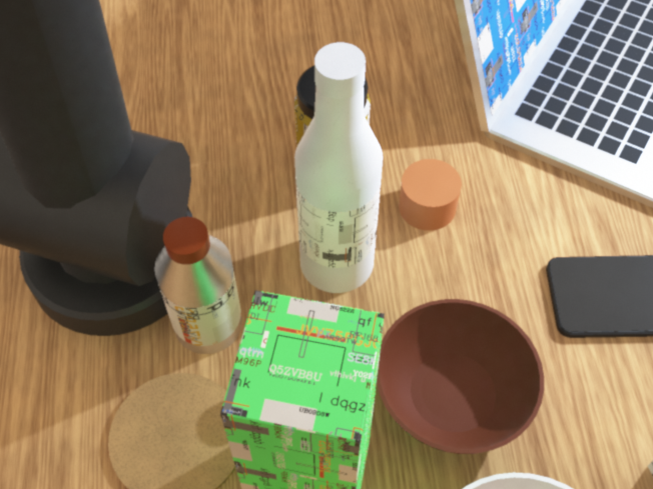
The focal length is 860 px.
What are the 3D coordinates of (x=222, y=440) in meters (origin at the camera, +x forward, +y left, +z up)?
(0.624, 0.075, -0.142)

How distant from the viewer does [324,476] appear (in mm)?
478

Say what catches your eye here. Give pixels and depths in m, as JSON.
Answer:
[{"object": "phone", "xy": [641, 295], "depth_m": 0.683}, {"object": "laptop", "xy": [612, 89], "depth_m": 0.789}, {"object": "bottle", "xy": [338, 176], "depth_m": 0.568}, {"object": "box", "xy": [302, 396], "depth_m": 0.432}]

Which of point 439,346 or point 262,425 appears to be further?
point 439,346

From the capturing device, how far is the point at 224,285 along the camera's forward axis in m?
0.60

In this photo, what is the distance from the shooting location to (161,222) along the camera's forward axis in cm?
62.4

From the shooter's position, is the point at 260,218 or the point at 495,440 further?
the point at 260,218

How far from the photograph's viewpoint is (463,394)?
0.64m

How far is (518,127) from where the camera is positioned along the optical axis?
768 millimetres

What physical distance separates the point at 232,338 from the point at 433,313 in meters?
0.15

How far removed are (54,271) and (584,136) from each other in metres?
0.46

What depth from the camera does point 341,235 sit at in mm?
621

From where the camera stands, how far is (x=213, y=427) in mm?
629

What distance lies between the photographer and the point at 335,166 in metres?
0.56

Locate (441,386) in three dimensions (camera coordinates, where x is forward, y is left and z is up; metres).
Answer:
(0.647, -0.085, -0.105)

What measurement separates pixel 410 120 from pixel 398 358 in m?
0.25

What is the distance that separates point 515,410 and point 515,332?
0.183 ft
